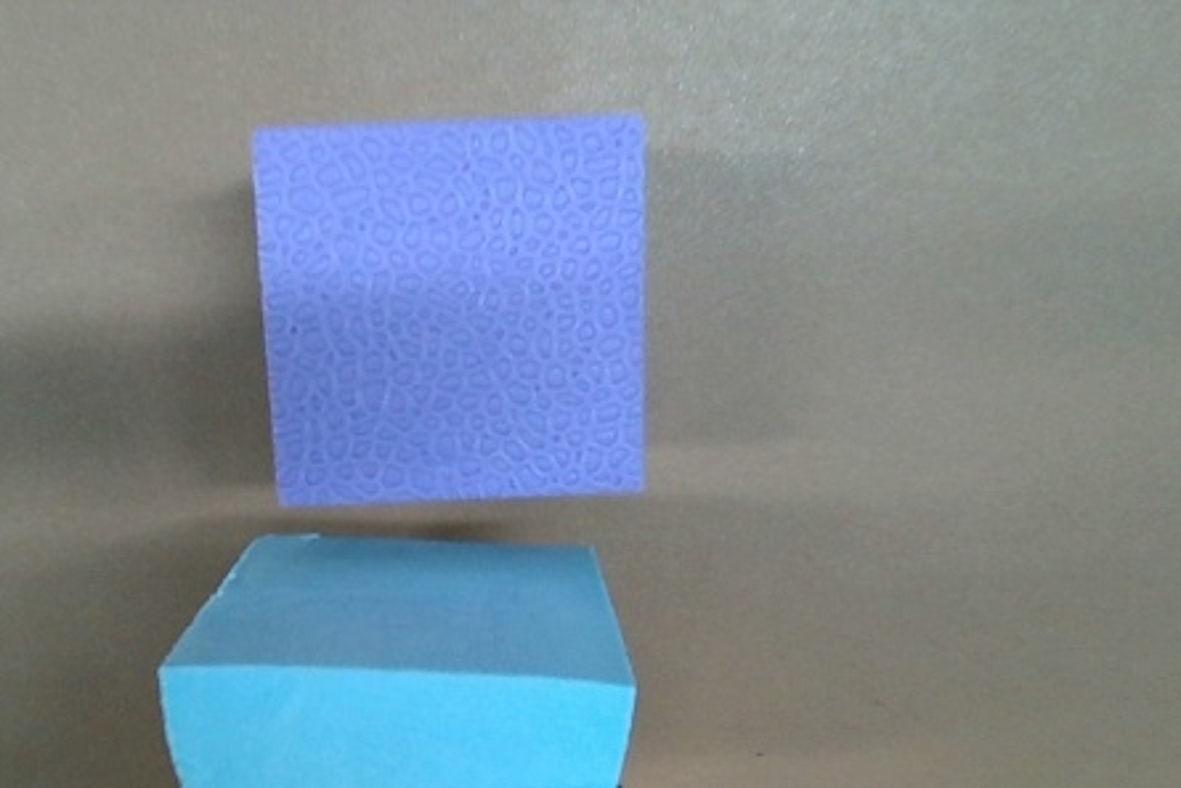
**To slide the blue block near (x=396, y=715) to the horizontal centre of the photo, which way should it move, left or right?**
Right

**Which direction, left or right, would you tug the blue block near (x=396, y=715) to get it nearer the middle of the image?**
Right

